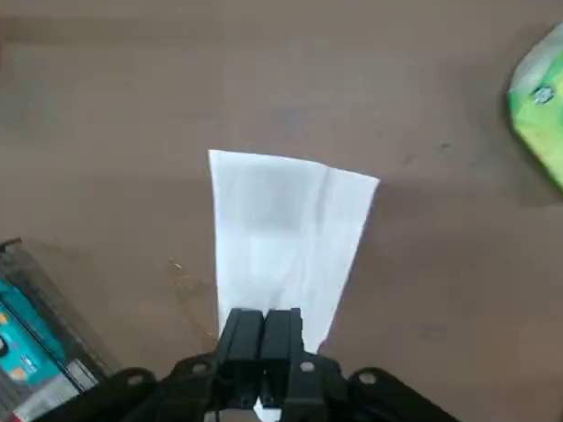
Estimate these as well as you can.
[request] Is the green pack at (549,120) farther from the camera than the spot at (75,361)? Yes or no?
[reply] no
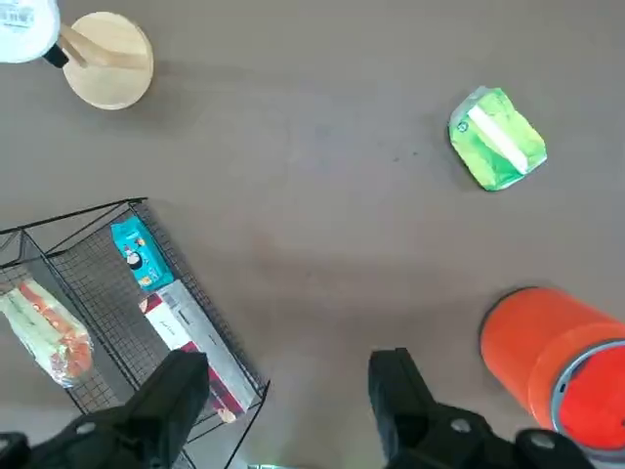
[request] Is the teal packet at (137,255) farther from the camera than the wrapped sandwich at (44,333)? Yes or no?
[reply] yes
